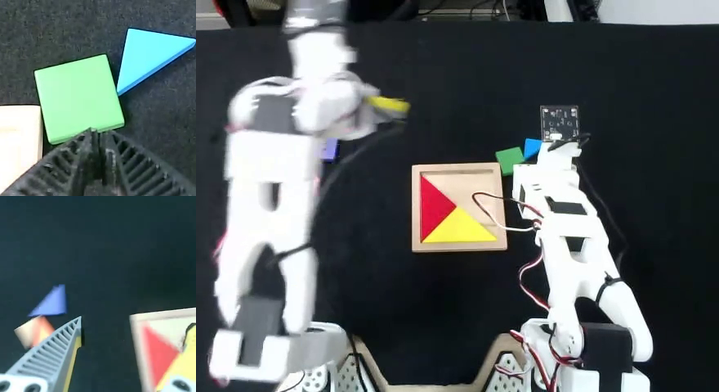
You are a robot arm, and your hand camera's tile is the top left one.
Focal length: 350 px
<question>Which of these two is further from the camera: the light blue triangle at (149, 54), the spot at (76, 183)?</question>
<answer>light blue triangle at (149, 54)</answer>
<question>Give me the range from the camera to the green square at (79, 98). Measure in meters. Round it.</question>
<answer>0.17</answer>
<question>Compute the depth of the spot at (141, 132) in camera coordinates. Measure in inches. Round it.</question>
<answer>7</answer>
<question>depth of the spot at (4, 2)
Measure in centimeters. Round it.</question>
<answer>19</answer>
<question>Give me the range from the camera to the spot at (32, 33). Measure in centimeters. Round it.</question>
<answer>19</answer>
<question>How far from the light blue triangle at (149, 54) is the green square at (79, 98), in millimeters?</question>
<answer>40</answer>
